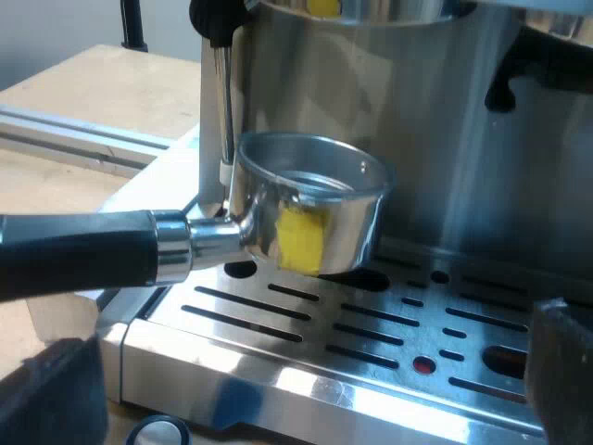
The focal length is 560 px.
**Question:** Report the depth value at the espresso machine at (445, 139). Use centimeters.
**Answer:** About 30.9 centimeters.

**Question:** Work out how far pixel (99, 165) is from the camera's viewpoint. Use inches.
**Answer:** Roughly 20.0 inches from the viewpoint.

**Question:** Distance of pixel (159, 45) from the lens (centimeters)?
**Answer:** Depth: 113.9 centimeters.

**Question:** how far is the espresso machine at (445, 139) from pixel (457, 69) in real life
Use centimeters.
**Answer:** The distance is about 3.8 centimeters.

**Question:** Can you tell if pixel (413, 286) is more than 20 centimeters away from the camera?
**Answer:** Yes

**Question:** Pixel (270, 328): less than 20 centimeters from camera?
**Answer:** No

